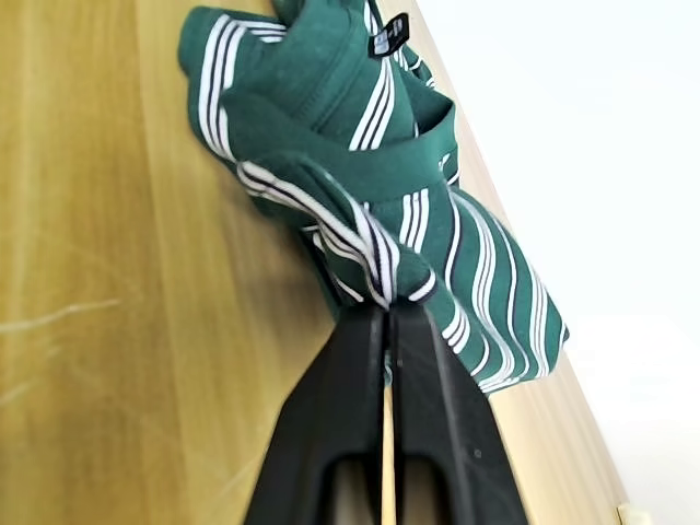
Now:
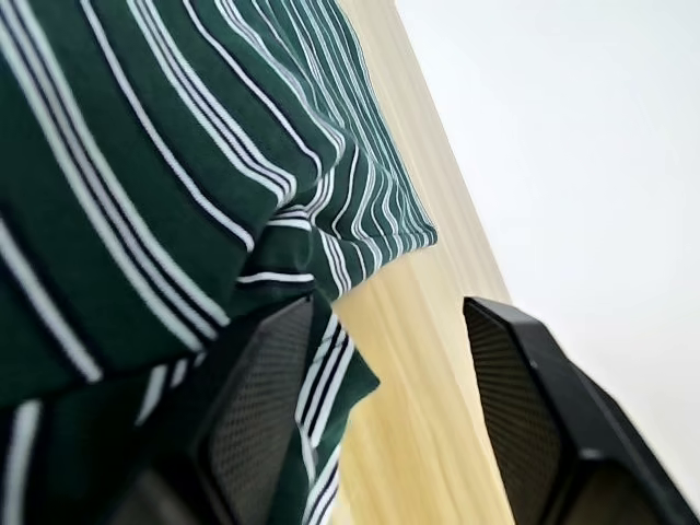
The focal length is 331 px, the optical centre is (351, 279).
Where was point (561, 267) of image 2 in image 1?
[591, 326]
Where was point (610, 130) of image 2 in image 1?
[630, 197]
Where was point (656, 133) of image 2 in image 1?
[676, 200]
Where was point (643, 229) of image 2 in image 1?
[672, 290]
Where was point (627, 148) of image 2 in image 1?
[648, 213]
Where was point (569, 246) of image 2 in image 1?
[598, 306]
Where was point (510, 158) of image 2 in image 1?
[533, 221]
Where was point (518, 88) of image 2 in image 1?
[538, 161]
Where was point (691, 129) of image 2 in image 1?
out of view
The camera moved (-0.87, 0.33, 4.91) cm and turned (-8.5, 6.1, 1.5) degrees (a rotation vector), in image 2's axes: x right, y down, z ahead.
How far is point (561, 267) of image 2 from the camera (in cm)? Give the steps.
Match in image 1: (591, 326)
Lens distortion: small
With the camera's turn undone = (591, 326) rotated by (8.5, -6.1, -1.5) degrees = (540, 270)
Disparity in x = 540 - 561 = -21 px
Pixels from centre = 540 - 351 = 189 px
Depth = (focal length * move right - pixels from centre * move ahead) / disparity = (331 * (-0.87) - 189 * 4.91) / (-21) = (-287.97 - 927.99) / (-21) = -1215.96 / (-21) = 57.9 cm
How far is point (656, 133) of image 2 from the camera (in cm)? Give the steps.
Match in image 1: (676, 200)
Lens distortion: small
With the camera's turn undone = (676, 200) rotated by (8.5, -6.1, -1.5) degrees = (623, 148)
Disparity in x = 623 - 656 = -33 px
Pixels from centre = 623 - 351 = 272 px
Depth = (focal length * move right - pixels from centre * move ahead) / disparity = (331 * (-0.87) - 272 * 4.91) / (-33) = (-287.97 - 1335.52) / (-33) = -1623.49 / (-33) = 49.2 cm
